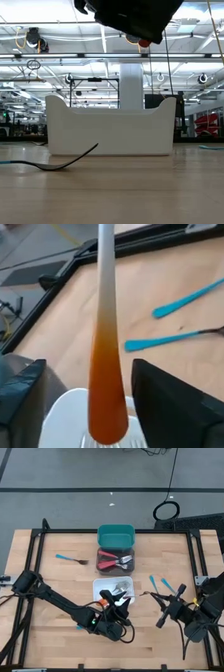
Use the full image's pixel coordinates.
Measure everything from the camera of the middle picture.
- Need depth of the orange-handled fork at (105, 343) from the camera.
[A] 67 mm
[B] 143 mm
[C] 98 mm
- C
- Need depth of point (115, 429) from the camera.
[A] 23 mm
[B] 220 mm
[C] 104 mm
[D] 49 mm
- C
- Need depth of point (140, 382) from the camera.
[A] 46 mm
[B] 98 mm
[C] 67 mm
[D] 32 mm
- B
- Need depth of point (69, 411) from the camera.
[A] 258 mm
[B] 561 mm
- A
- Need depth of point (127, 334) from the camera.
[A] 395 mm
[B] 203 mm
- A
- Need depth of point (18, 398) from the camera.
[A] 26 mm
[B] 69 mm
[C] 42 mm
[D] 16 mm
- B
